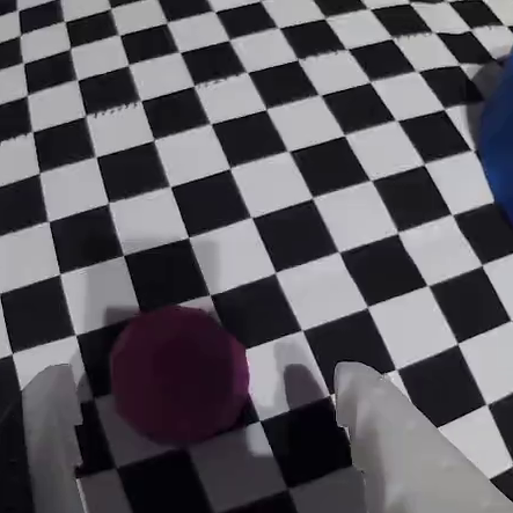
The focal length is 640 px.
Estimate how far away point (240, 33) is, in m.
0.234
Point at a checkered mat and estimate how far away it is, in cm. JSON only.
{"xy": [247, 175], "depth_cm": 20.1}
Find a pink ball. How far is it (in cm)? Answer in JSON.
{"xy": [178, 373], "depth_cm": 14.1}
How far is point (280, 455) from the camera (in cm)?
16.1
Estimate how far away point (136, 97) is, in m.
0.216
